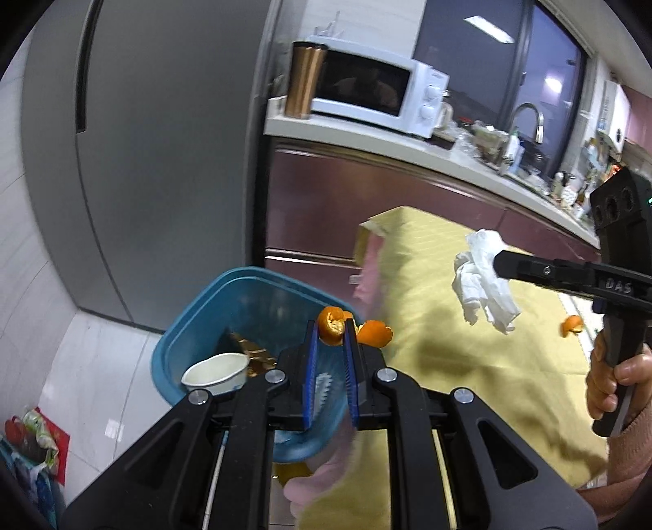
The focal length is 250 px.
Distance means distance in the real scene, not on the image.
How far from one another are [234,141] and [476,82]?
133.8cm

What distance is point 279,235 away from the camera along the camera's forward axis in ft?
2.268

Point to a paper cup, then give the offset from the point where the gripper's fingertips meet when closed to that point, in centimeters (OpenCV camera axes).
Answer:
(218, 369), offset (-13.2, 9.2, 13.1)

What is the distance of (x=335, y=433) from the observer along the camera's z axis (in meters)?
0.190

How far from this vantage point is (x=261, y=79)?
1.276 ft

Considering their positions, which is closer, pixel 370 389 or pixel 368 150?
pixel 370 389

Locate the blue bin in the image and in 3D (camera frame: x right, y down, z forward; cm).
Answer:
(196, 322), at (-14.9, 6.6, 24.9)

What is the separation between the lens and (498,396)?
0.167 m

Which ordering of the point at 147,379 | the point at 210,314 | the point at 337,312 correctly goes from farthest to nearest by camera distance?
the point at 147,379
the point at 210,314
the point at 337,312

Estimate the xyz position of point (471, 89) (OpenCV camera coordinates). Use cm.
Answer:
(77.7, -94.6, 95.7)

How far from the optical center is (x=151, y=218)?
0.513m

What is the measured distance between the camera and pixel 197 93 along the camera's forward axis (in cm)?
35.5

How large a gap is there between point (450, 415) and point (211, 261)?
654 mm

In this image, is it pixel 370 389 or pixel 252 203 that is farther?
pixel 252 203

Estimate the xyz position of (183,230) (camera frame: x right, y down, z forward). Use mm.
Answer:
(-361, -81, 548)

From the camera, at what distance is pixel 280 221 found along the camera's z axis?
666 mm

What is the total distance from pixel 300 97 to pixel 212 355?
0.558 metres

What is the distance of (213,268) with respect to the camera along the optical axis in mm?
630

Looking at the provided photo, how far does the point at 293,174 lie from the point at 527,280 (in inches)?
21.70
